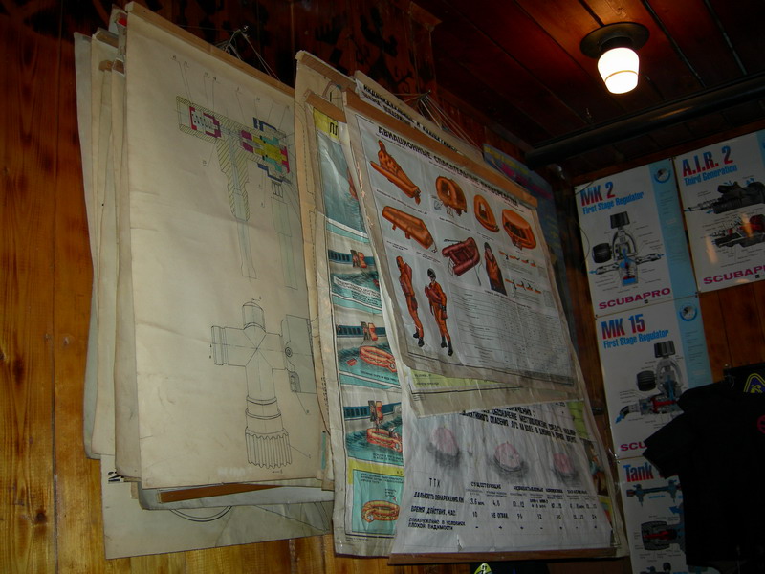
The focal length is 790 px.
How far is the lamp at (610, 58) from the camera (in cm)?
227.4
